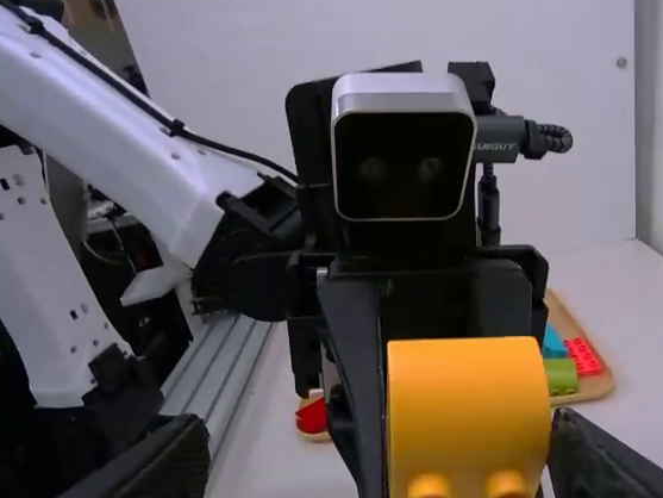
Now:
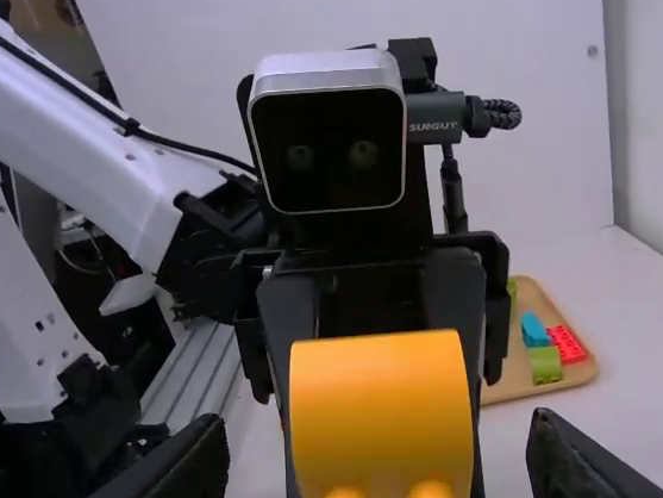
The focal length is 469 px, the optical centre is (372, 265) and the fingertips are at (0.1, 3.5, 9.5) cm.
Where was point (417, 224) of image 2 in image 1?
[460, 235]
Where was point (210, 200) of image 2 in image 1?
[249, 201]
